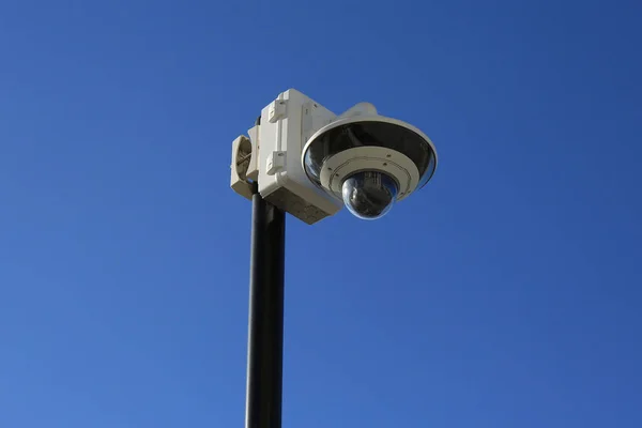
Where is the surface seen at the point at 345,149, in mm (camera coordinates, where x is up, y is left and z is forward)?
(228, -85, 3504)

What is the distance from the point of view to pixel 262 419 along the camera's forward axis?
10.7 feet

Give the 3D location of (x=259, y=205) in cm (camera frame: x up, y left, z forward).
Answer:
(3, 24, 386)

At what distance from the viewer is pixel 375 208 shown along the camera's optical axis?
11.5 feet

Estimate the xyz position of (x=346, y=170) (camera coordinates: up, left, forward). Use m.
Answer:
(0.15, -0.09, 3.54)

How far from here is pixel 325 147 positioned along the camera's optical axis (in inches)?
138

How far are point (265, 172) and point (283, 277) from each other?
0.45m

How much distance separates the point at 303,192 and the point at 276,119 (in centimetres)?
35

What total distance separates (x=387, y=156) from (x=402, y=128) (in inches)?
4.4

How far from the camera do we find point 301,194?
12.5ft

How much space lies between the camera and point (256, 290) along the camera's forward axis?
356 cm

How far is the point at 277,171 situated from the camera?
3797 mm

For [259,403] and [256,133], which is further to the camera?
[256,133]

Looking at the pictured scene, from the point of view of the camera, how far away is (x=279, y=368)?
3414 millimetres

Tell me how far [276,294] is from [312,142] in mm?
558

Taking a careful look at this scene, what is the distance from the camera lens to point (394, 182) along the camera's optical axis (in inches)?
140

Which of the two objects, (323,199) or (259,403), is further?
(323,199)

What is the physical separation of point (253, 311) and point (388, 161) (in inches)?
28.2

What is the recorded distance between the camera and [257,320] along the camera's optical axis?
137 inches

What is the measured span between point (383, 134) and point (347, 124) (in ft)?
0.43

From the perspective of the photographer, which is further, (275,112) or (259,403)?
(275,112)
